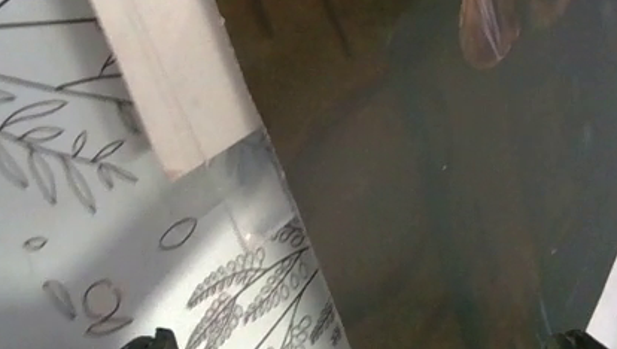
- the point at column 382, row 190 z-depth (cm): 13.8
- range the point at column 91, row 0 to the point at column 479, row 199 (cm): 11.3
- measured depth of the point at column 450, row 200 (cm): 16.0
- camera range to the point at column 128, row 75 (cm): 9.9
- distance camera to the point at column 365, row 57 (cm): 13.5
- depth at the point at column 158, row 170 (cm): 10.8
